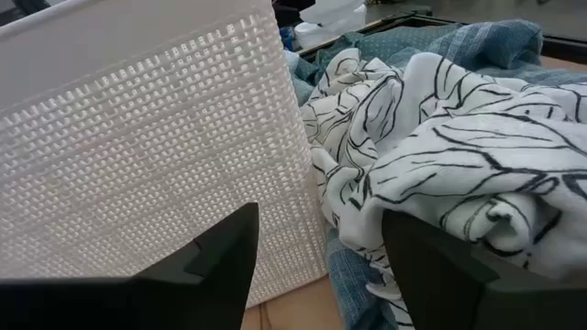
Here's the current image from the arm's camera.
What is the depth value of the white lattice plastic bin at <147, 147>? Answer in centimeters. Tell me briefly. The white lattice plastic bin at <147, 147> sits about 13.7 centimetres away.
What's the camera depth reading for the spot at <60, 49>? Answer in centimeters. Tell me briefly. 10.8 centimetres.
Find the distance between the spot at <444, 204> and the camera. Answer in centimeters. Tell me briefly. I'd estimate 10.2 centimetres.
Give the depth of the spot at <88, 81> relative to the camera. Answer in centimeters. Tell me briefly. Close to 11.6 centimetres.
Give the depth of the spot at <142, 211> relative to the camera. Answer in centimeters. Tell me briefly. Roughly 15.6 centimetres.
